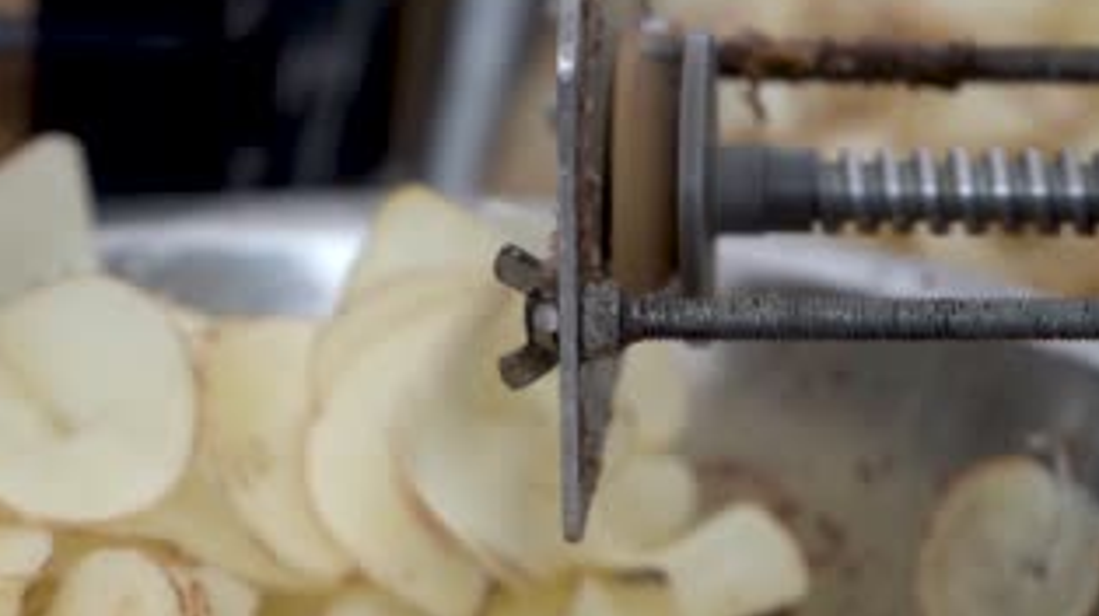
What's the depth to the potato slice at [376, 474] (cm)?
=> 88.6 centimeters.
